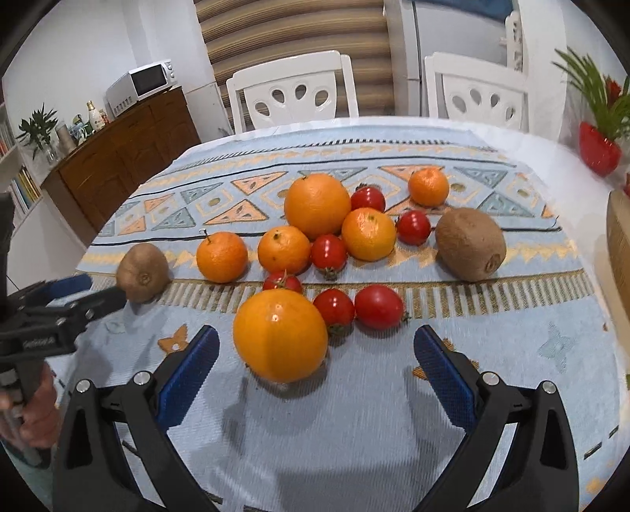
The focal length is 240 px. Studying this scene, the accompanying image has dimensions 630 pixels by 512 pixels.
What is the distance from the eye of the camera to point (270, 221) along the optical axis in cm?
25.1

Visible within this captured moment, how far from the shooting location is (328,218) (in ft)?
0.64

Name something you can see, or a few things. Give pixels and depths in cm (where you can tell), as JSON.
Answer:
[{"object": "large orange", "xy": [280, 335], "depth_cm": 11.3}, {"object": "red potted plant", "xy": [600, 147]}, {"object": "wooden sideboard", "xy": [117, 161], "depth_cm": 92.9}]

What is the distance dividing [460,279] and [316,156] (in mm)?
249

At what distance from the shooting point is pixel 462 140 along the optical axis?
33.7 centimetres

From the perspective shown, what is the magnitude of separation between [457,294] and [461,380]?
0.11 m

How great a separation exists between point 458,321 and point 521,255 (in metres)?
0.10

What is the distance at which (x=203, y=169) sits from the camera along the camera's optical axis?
378 millimetres

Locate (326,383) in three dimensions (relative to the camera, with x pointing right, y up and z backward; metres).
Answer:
(0.007, -0.077, -0.138)

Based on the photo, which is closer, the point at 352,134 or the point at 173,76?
the point at 352,134

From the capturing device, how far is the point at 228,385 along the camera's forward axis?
14.4 centimetres

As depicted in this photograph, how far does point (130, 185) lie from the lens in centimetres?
105.3

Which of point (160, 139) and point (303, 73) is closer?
point (303, 73)

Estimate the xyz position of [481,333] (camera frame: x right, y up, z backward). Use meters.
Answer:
(0.117, -0.052, -0.135)

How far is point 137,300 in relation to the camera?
0.625 feet

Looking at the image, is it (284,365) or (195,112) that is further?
(195,112)

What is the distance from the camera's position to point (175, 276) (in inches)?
8.80

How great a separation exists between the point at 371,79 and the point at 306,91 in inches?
44.62
